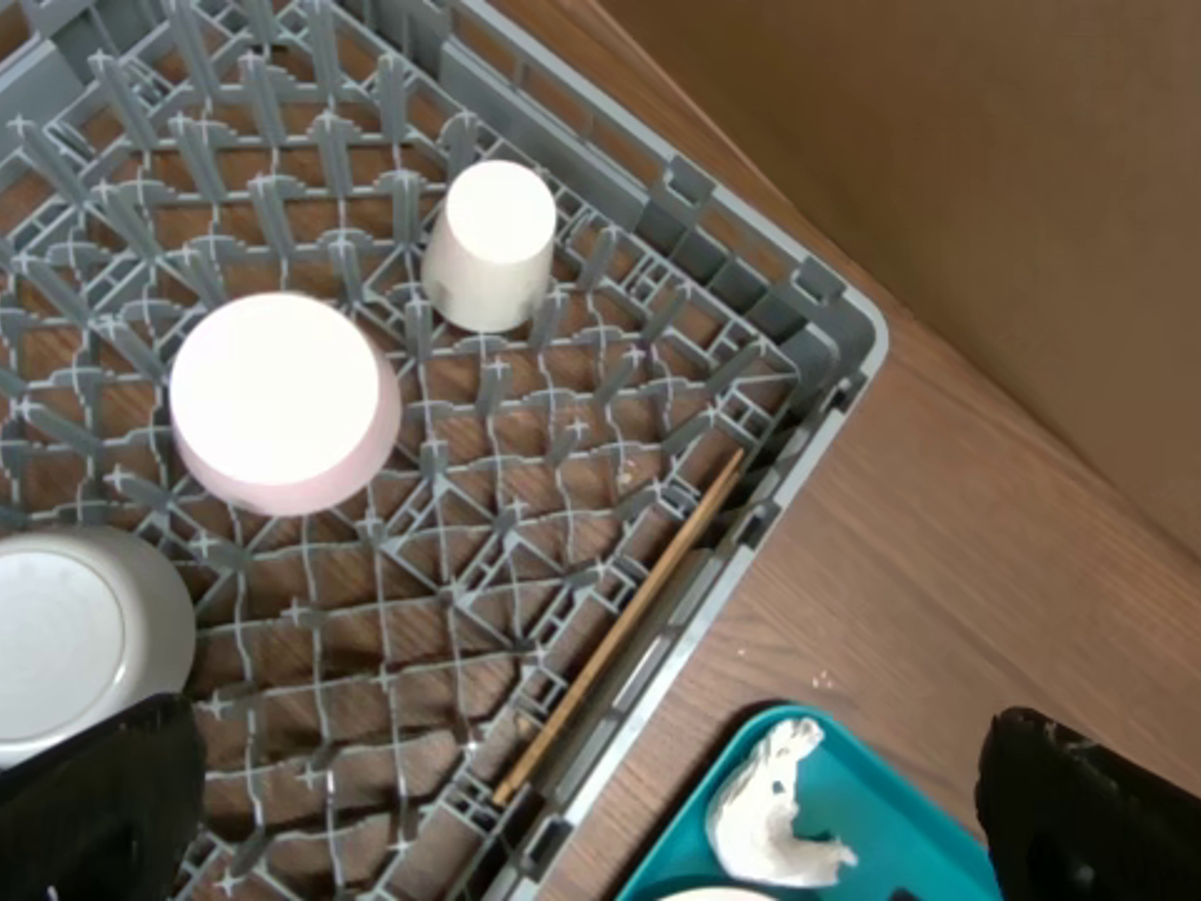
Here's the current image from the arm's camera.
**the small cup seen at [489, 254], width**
The small cup seen at [489, 254] measures 64 millimetres across.

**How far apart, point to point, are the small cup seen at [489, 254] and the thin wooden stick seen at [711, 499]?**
Going straight from the small cup seen at [489, 254] to the thin wooden stick seen at [711, 499] covers 204 millimetres.

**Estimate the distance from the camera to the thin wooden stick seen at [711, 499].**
Seen from the camera, the thin wooden stick seen at [711, 499] lies at a depth of 509 millimetres.

